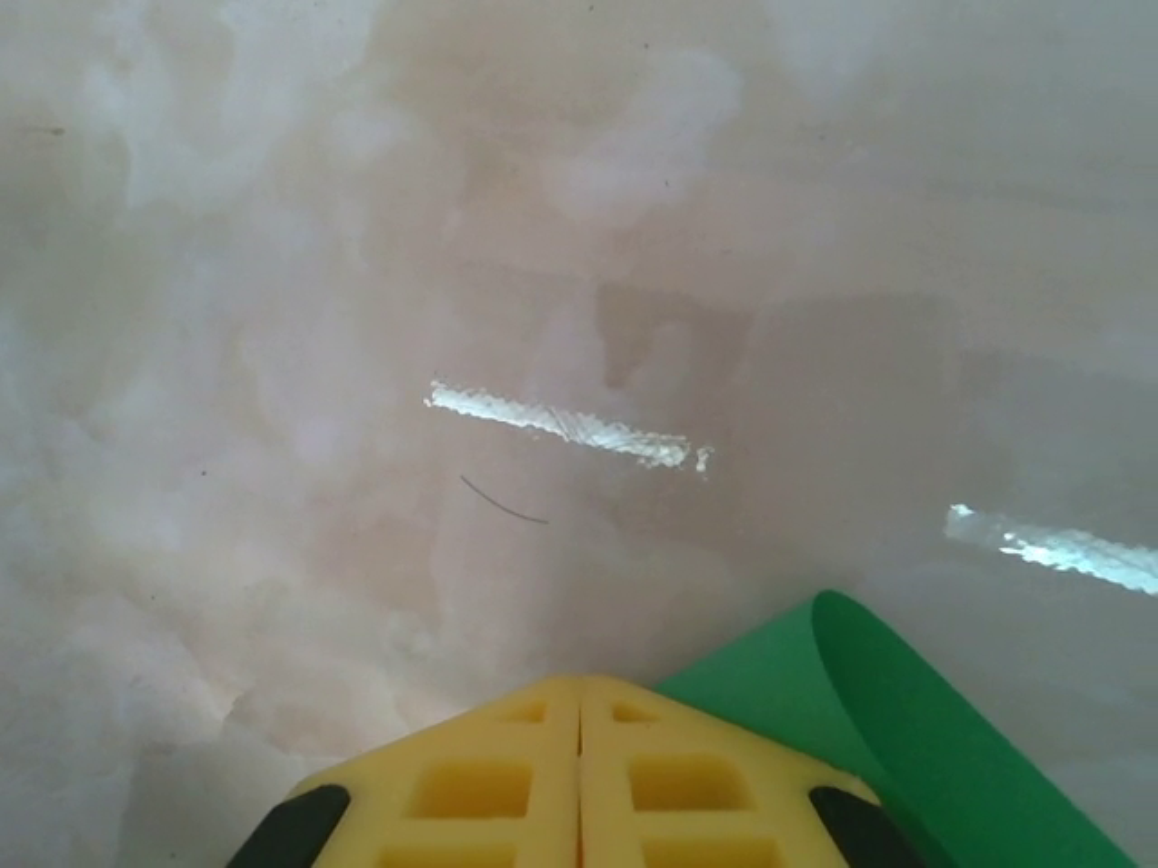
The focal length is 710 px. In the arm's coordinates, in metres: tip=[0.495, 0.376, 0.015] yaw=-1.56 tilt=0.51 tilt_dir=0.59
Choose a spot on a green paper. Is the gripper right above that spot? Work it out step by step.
Green paper: at (825, 682)
Where the gripper would land: (590, 703)
Offset right in the image ≈ 0.030 m
Offset up in the image ≈ 0.011 m
Image right, in the arm's axes = (cos(yaw), sin(yaw)) = (cos(-1.56), sin(-1.56)) = (0.011, -1.000)
Image up, in the arm's axes = (-sin(yaw), cos(yaw)) = (1.000, 0.011)
Move = offset right * image right + offset up * image up = 0.030 * (0.011, -1.000) + 0.011 * (1.000, 0.011) = (0.011, -0.030) m
New position = tip + move = (0.495, 0.376) + (0.011, -0.030) = (0.506, 0.346) m
Length of the move = sqrt(0.011^2 + (-0.030)^2) = 0.032 m
Lined up (within 0.02 m)? 0.032 >= 0.02, so no
